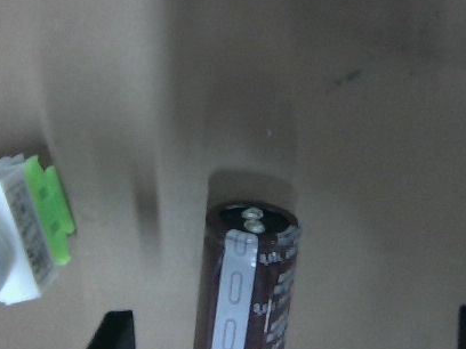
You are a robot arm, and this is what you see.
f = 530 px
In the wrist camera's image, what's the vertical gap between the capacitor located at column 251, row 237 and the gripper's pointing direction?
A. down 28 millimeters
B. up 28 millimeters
B. up 28 millimeters
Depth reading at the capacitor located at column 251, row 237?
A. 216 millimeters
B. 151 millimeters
B. 151 millimeters
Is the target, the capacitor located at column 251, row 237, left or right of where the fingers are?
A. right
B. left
B. left
